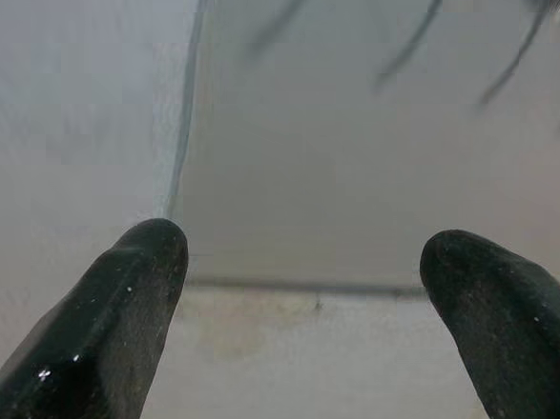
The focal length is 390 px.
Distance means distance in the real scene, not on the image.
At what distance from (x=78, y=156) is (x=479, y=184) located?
24.0cm

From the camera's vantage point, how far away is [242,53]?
0.609 ft

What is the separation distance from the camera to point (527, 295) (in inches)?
2.64

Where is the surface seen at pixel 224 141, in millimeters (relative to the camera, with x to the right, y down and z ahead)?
(-28, -35, 200)

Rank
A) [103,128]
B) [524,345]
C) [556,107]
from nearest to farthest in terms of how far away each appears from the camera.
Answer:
[524,345]
[103,128]
[556,107]

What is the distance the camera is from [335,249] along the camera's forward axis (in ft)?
0.805

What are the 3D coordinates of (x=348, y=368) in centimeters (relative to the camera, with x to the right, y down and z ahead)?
(5.2, 12.1, 29.3)

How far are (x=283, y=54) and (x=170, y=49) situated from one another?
0.054 m

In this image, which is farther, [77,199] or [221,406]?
[221,406]

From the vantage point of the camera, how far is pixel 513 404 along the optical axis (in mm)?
68

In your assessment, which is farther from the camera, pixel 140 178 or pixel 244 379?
pixel 244 379

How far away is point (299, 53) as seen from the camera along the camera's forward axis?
0.631 ft

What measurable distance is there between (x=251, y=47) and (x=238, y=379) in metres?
0.213

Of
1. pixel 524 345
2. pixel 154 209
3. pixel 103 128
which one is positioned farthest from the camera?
pixel 154 209

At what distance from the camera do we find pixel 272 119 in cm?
20.1

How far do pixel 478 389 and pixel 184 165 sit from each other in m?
0.161

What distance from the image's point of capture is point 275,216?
0.224 meters

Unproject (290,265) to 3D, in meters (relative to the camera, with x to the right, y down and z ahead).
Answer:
(0.007, 0.035, 0.241)

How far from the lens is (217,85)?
7.41 inches

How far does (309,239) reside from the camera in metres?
0.237

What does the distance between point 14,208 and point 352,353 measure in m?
0.236

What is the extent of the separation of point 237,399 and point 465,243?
23.5 centimetres
